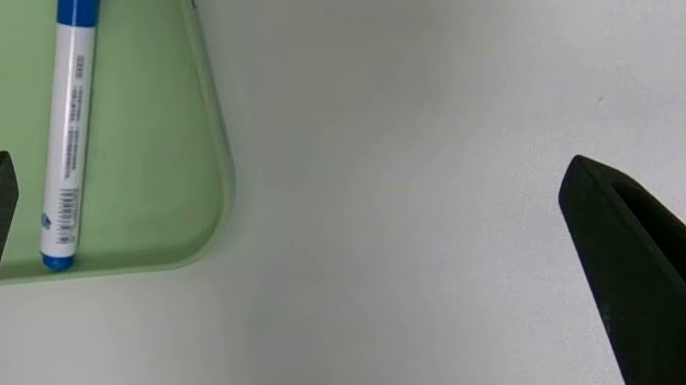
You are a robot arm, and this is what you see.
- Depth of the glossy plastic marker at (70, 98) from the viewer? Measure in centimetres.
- 27.5 cm
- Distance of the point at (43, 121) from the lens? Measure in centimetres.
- 29.6 cm
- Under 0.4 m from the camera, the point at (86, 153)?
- Yes
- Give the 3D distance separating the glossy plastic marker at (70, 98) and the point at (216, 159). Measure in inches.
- 2.6 in
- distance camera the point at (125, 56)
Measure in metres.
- 0.280 m
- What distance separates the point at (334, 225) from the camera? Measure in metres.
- 0.278 m
